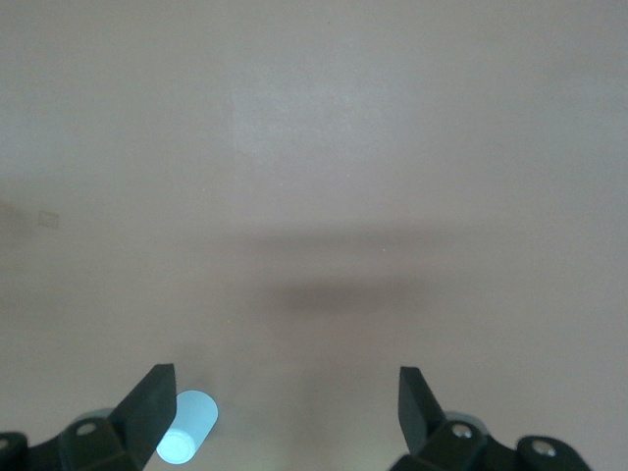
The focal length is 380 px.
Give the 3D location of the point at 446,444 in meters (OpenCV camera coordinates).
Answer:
(0.035, 0.055, 0.100)

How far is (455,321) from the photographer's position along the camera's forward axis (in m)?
0.570

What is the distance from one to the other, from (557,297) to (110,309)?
676 mm

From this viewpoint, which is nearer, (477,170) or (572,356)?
(477,170)

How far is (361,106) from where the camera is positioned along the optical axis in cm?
51.4

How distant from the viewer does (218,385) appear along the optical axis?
600 mm

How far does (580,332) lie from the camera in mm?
569

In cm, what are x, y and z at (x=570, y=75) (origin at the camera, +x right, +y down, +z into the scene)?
(33.8, -21.5, 50.0)

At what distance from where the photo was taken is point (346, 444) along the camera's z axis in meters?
0.615

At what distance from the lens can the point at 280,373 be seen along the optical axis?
593 mm

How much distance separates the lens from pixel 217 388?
60.1 centimetres

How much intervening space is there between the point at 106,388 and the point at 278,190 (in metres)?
0.424

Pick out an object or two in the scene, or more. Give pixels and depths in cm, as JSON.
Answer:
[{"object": "blue cup", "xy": [187, 440], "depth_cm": 50.0}]

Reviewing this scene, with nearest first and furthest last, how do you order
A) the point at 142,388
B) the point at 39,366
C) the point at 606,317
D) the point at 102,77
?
the point at 142,388
the point at 102,77
the point at 606,317
the point at 39,366

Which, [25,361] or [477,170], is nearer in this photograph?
[477,170]

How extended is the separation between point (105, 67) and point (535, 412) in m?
0.818

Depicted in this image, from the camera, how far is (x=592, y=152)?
1.701ft

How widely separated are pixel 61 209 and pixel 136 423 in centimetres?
54.5
